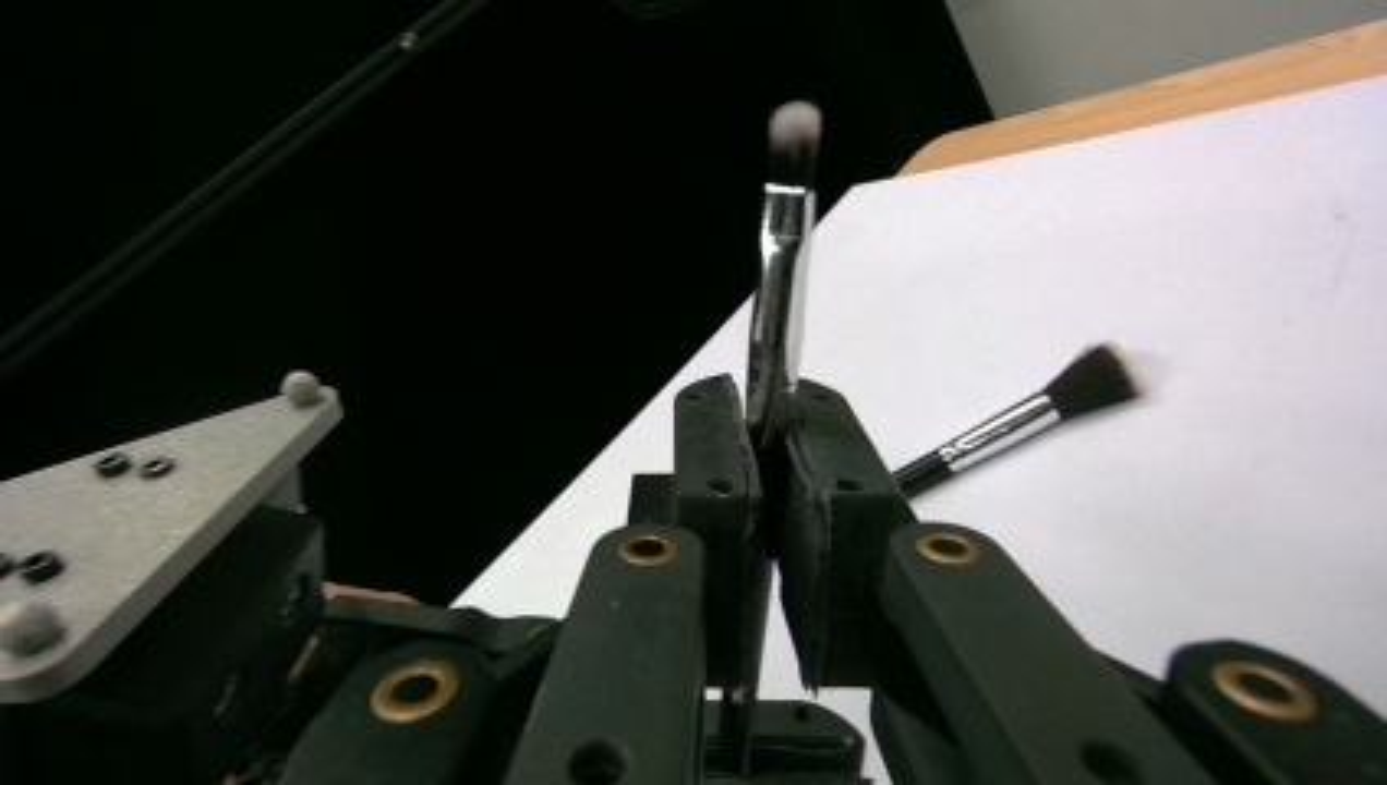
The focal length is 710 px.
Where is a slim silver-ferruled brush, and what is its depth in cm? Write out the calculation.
Pixel: (796, 122)
Endpoints: (766, 444), (798, 102)
Size in pixels = sqrt((798 - 766)^2 + (444 - 102)^2) = 343 px
Actual size: about 4.3 cm
Depth = focal length * actual size / size in pixels = 710 * 4.3 / 343 = 8.9 cm
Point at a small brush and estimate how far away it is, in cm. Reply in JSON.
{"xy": [1094, 384], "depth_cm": 26.2}
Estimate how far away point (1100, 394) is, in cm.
26.2
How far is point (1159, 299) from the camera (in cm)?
29.1
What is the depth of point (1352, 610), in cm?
17.5
